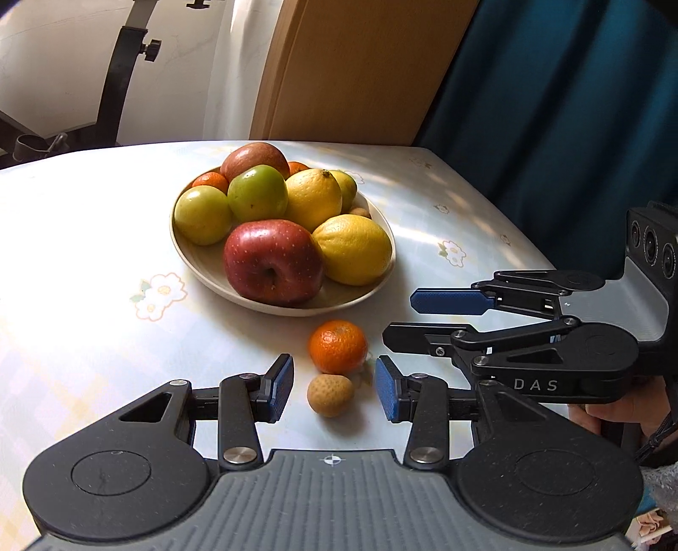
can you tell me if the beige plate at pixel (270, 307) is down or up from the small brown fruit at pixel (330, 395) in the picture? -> up
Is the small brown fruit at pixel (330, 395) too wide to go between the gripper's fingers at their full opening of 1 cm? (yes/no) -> Yes
